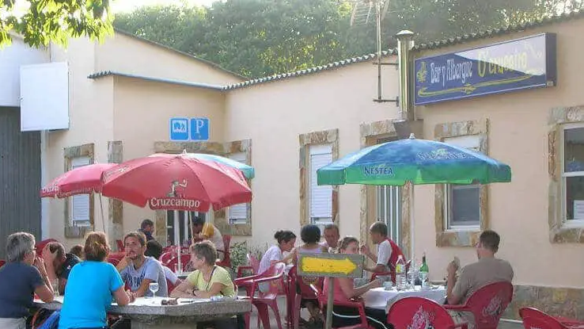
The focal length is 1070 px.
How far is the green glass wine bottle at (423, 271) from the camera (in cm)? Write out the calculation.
Edges: (423, 252), (425, 286)
True size ≈ 33.4 cm
Size in pixels = √((425 - 423)² + (286 - 252)²) = 34 px
Depth = focal length · true size / size in pixels = 1070 · 33.4 / 34 = 1051.1 cm
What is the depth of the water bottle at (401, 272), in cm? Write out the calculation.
Edges: (401, 255), (400, 290)
True size ≈ 33.4 cm
Size in pixels = √((401 - 400)² + (290 - 255)²) = 35 px
Depth = focal length · true size / size in pixels = 1070 · 33.4 / 35 = 1021.1 cm
